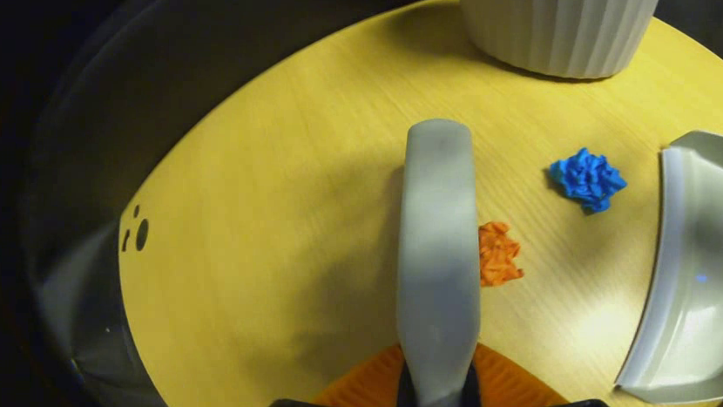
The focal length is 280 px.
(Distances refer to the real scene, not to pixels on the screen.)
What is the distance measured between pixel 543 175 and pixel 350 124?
0.156 meters

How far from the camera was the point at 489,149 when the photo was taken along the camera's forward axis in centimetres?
17.3

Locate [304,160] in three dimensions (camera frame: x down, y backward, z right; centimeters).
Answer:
(-3.9, -22.5, -4.8)

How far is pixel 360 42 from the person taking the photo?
285 mm

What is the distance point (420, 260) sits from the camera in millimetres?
108

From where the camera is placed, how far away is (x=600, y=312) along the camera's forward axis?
0.106m

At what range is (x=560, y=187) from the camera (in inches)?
5.71

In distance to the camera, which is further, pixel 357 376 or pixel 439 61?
pixel 439 61

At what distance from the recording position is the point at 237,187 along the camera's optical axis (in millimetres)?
246

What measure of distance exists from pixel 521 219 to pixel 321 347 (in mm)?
161

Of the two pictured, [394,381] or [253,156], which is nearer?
[394,381]

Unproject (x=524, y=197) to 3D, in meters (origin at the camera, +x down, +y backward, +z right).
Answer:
(-0.005, -0.152, 0.101)

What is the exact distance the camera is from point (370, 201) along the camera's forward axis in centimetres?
18.9

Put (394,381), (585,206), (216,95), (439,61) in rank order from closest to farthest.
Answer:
1. (394,381)
2. (585,206)
3. (439,61)
4. (216,95)

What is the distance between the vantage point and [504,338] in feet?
0.408

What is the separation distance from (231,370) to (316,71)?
1.121ft

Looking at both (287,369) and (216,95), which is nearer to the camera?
(287,369)

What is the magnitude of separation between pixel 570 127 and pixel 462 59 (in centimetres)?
12.9

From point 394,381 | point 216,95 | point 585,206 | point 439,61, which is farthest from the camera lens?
point 216,95

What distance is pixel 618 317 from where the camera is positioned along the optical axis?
9.9 cm

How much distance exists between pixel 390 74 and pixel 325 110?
0.235ft

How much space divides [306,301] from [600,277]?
0.633 feet

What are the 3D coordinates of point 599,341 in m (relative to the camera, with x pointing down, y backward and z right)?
(0.093, -0.099, 0.133)
